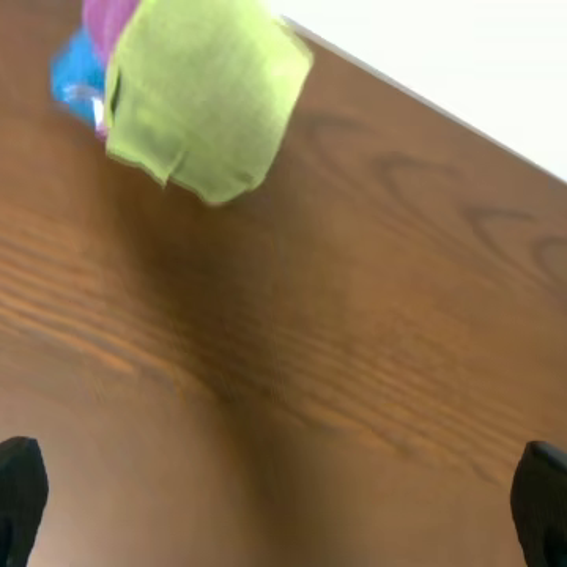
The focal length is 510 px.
the green cloth near x=210, y=63 in-plane end effector correction: 4.3 centimeters to the left, 5.5 centimeters up
required gripper move to reach the blue cloth near x=76, y=68: 14.4 centimeters to the left, 5.1 centimeters up, 32.9 centimeters forward
fingertips to the green cloth near x=210, y=63 along approach axis: 29.8 centimeters
